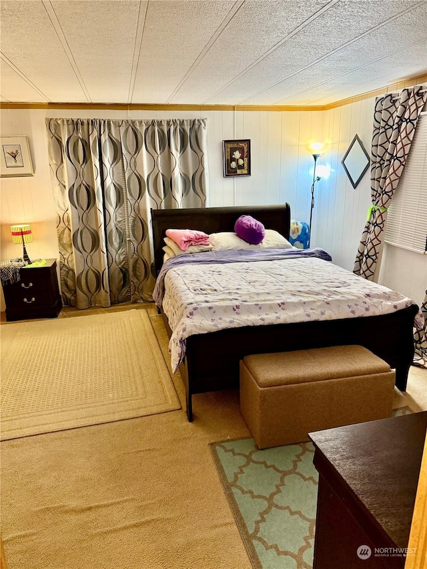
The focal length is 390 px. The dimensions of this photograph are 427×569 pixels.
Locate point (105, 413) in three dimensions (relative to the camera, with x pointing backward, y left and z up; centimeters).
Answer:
(-264, 72, -86)

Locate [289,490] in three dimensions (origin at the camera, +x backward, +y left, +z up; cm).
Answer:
(-196, -38, -103)

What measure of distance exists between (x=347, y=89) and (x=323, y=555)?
155 inches

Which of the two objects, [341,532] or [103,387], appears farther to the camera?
[103,387]

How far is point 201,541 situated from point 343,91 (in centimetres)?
400

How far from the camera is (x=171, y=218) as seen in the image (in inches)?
178

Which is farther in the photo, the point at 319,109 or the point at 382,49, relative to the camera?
the point at 319,109

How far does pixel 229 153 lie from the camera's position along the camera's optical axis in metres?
4.79

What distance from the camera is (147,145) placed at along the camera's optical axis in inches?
177

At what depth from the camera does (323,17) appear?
6.42 ft

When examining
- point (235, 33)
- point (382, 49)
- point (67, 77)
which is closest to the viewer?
point (235, 33)

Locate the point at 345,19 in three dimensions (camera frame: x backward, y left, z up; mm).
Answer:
(-2006, -673, 1352)

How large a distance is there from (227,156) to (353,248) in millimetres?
1854

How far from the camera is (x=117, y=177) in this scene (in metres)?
4.54

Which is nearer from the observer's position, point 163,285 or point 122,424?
point 122,424

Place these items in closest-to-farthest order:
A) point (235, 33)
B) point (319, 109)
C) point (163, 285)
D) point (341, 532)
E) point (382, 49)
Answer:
point (341, 532) < point (235, 33) < point (382, 49) < point (163, 285) < point (319, 109)

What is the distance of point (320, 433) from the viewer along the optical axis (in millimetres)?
963

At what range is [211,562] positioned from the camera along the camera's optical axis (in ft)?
5.26

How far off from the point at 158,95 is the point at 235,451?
3.33m

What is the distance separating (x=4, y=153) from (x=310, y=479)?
4.26 meters

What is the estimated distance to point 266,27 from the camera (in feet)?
6.81

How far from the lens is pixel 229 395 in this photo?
2826mm

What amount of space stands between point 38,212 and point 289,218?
294cm
